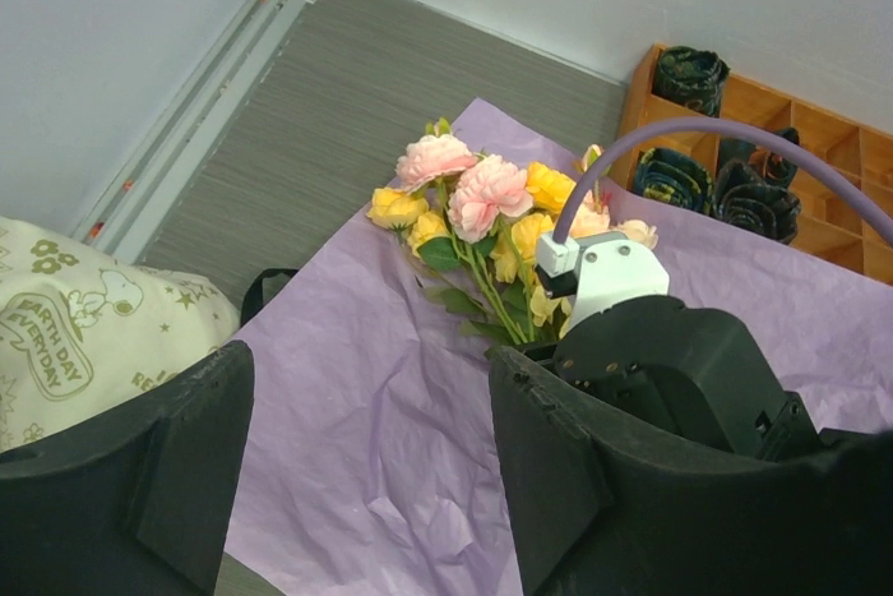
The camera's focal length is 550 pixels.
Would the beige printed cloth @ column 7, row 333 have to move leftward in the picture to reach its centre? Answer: no
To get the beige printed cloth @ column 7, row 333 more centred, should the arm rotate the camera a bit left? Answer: yes
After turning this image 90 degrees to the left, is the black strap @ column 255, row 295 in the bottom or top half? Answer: bottom
